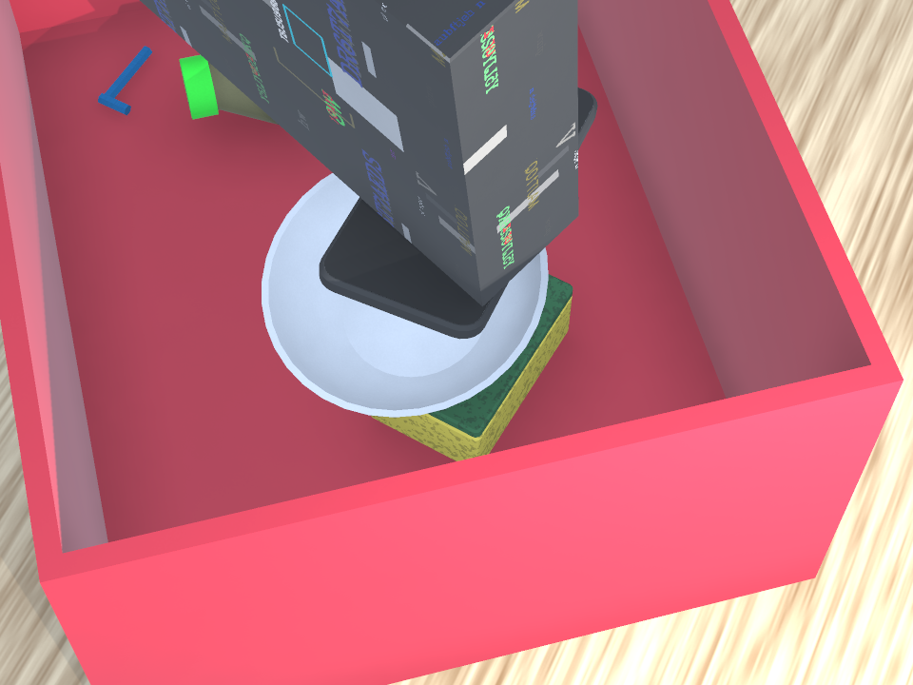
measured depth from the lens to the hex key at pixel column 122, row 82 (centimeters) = 87.9
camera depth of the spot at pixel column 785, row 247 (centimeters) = 66.7
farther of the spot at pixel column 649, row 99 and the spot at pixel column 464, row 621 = spot at pixel column 649, row 99
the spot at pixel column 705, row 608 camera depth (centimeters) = 74.0
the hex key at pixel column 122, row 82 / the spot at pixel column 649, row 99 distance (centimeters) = 26.9
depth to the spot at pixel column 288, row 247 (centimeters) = 75.0
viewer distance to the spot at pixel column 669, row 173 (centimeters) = 80.1
